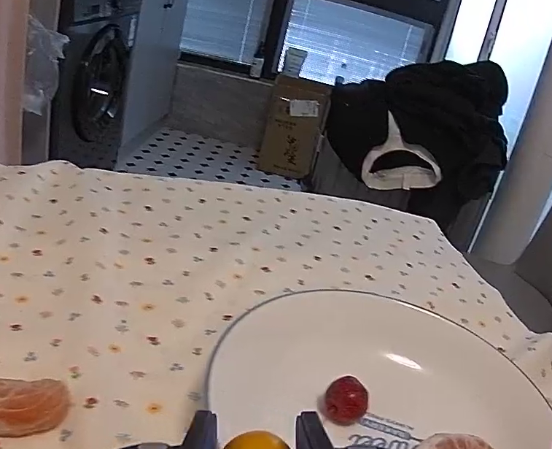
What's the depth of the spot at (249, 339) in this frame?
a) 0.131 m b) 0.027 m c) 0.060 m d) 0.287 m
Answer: d
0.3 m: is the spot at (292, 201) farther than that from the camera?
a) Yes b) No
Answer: a
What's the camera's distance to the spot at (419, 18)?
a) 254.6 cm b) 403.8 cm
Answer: a
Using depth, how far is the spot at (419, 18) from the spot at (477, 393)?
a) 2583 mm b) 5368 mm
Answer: a
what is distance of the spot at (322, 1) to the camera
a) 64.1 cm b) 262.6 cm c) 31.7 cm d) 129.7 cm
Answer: b
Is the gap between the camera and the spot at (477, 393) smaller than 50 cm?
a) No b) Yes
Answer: b
